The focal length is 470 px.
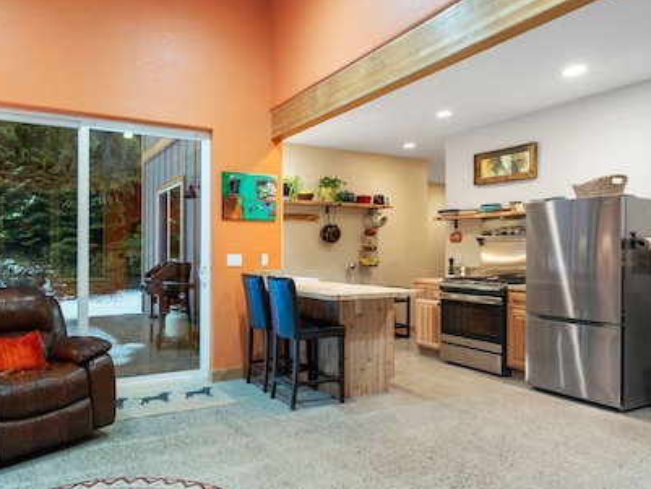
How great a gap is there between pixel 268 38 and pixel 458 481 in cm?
433

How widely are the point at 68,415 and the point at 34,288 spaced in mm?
1147

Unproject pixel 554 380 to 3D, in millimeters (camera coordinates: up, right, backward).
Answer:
(-1166, 1916, -4323)

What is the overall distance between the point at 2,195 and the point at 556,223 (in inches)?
183

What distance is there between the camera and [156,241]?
4.41 metres

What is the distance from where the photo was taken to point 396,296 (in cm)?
406

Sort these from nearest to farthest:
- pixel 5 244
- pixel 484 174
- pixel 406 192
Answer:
pixel 5 244, pixel 484 174, pixel 406 192

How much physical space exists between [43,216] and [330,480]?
3.09m

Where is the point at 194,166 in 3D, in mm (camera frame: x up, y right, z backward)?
(778, -1330, -4617)

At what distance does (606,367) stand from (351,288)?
205 centimetres

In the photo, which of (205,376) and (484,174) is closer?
(205,376)

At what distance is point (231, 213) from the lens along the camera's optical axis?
4638mm

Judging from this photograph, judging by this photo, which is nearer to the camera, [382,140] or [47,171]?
[47,171]

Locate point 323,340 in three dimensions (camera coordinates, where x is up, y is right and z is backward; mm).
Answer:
(-872, -38, -4339)

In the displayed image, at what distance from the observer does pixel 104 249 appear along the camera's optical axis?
4.03 m

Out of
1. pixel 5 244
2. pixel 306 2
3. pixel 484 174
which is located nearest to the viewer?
pixel 5 244

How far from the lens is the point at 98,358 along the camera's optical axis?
2957 millimetres

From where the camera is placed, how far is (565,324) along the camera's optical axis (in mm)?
4253

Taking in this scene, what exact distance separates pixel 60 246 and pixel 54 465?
6.37 ft

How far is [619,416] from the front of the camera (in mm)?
3877

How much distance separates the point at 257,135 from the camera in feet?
16.0

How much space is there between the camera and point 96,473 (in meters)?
2.50

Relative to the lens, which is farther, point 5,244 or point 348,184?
point 348,184
